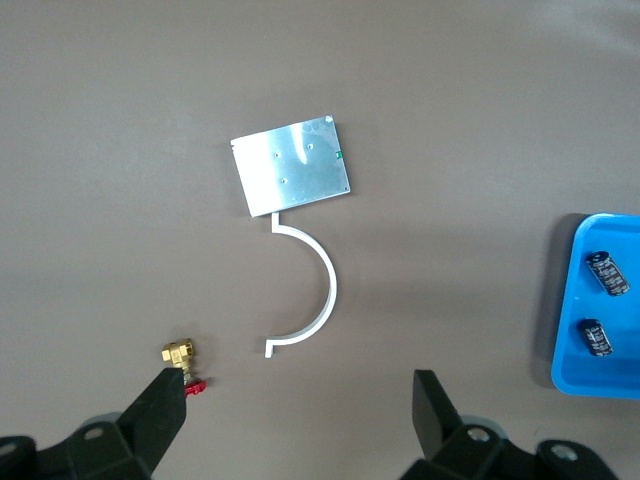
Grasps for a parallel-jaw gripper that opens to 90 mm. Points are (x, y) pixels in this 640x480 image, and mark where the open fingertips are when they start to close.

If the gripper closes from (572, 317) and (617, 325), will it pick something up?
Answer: No

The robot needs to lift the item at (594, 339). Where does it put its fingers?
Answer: [[569, 345], [603, 323]]

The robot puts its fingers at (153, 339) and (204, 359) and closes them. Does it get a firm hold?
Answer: Yes

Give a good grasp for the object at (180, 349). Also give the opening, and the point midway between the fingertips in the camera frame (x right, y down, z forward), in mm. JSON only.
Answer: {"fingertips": [[175, 334], [184, 367]], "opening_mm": 49, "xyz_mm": [-199, 150, 539]}

